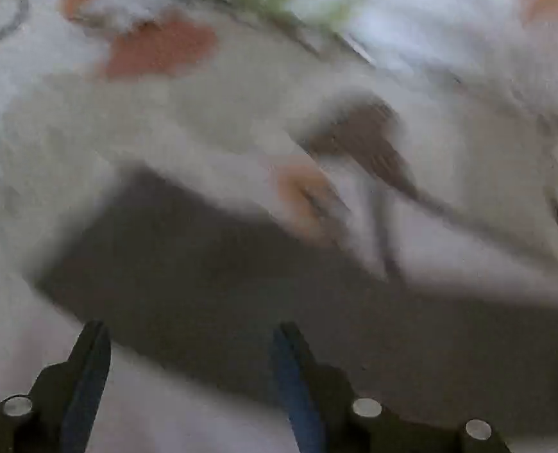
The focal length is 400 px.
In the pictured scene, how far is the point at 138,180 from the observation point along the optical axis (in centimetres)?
19.7

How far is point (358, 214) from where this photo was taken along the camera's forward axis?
0.650 ft

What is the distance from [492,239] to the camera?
0.653 feet

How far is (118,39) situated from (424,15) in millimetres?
227

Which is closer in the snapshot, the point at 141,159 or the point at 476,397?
the point at 476,397

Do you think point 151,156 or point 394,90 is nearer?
point 151,156

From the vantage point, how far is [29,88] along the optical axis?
0.22 m

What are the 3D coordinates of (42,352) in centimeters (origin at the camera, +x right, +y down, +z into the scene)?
(-10.1, 5.7, 14.4)

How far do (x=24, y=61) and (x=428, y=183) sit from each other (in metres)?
0.29

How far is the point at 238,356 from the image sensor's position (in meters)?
0.16

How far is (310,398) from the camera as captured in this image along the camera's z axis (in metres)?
0.09

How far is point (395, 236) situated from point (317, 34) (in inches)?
6.49

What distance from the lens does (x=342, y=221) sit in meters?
0.20

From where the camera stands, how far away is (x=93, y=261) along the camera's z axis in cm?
17.1

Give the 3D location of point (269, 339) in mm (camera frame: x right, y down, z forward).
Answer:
(-3, 47, 162)

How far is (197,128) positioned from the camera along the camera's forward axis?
0.22 meters

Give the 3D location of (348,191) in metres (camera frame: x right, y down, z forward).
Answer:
(0.037, -0.018, 0.205)

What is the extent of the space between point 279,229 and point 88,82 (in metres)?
0.17

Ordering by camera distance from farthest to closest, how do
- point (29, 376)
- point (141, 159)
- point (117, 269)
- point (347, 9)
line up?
point (347, 9) → point (141, 159) → point (117, 269) → point (29, 376)

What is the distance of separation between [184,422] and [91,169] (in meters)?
0.14

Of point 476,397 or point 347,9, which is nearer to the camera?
point 476,397

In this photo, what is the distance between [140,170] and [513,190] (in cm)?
22.6

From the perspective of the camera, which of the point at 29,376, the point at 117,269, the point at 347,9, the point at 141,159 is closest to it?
the point at 29,376
